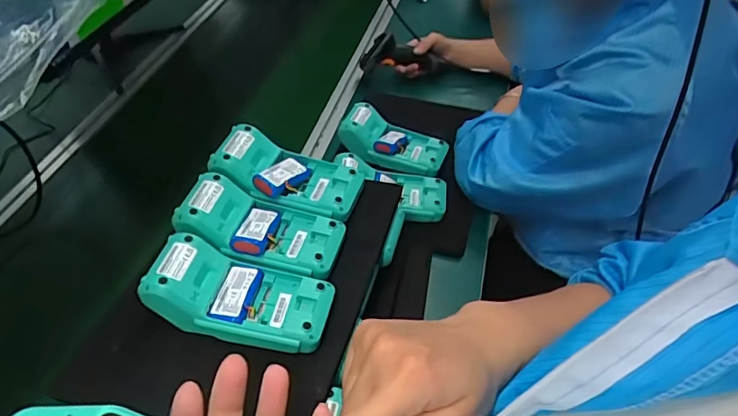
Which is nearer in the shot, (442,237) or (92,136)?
(442,237)

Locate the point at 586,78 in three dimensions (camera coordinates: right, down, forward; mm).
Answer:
(251, -150, 589)

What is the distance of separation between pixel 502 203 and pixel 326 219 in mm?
282

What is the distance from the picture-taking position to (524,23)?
88.5cm

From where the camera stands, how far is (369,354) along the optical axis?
0.249 meters

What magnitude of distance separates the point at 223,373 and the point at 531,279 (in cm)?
70.0

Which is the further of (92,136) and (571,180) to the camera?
(92,136)

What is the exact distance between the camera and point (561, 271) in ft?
2.729

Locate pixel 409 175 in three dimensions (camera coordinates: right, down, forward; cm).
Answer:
(6.2, -5.0, 79.4)

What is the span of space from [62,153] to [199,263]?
0.676m

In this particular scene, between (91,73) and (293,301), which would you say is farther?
(91,73)

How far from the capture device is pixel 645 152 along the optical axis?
59.0 cm

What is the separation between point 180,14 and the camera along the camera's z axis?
1.521 metres

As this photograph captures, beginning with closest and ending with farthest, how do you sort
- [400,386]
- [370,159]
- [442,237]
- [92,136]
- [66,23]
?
[400,386] → [66,23] → [442,237] → [370,159] → [92,136]

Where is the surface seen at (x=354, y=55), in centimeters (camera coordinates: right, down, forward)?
(-3.3, -35.4, 118.9)

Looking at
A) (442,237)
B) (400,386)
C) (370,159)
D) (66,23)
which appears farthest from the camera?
(370,159)

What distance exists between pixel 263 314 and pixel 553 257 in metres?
0.513

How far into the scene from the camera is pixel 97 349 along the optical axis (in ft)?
1.620

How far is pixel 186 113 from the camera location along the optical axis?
1.220 m

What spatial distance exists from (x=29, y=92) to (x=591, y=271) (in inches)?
16.07

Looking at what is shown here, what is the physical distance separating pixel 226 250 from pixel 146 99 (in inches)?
29.45

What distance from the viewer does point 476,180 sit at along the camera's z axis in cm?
71.6

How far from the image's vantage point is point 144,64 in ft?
3.599
